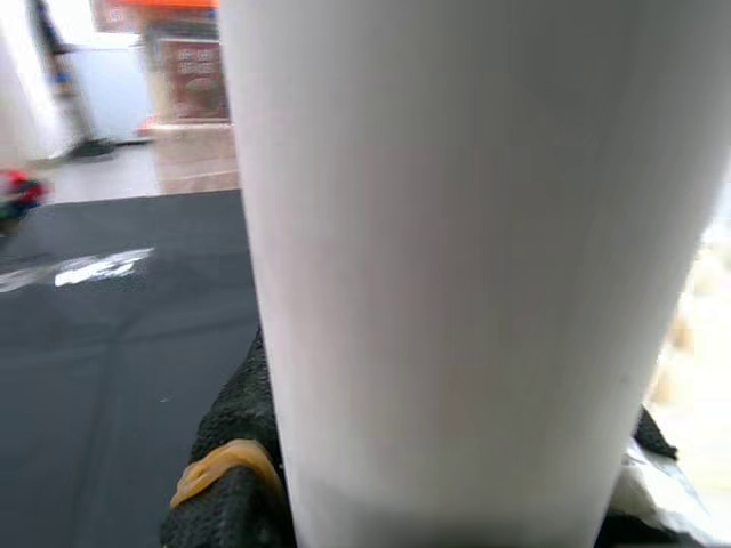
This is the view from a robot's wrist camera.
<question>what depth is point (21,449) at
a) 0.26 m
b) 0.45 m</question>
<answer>a</answer>
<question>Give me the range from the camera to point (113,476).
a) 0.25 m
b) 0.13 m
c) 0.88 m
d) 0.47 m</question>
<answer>a</answer>
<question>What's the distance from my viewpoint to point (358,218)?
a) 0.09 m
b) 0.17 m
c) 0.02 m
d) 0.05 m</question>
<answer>d</answer>
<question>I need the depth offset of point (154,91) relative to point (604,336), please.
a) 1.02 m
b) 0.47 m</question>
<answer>a</answer>
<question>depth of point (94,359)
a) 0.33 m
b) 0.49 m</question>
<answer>a</answer>
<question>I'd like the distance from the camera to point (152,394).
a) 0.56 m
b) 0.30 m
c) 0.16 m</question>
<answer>b</answer>
